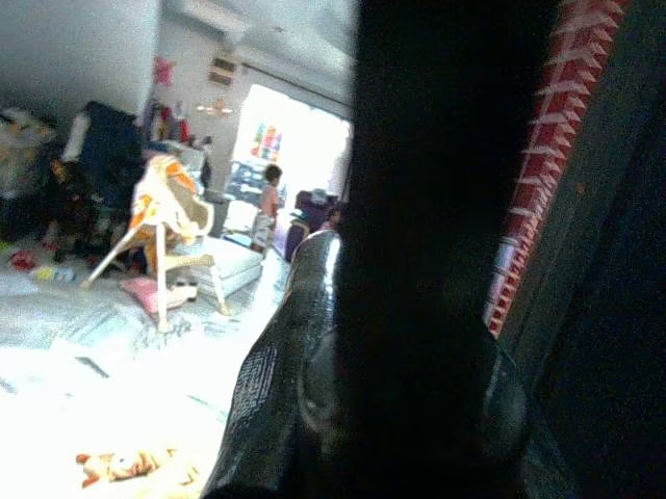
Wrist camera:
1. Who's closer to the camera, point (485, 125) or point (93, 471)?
point (485, 125)
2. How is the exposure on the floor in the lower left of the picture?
Overexposed and washed out
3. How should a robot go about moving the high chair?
Grip it firmly by its frame and move it slowly so that it doesn't tip and the cloth draped on it doesn't snag.
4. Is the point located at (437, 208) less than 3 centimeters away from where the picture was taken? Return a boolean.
False
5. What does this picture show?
A cluttered, brightly lit room with a high chair draped in orange and white cloth, a child standing near a bright window, and a large dark object blocking much of the view.
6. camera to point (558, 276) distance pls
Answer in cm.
65
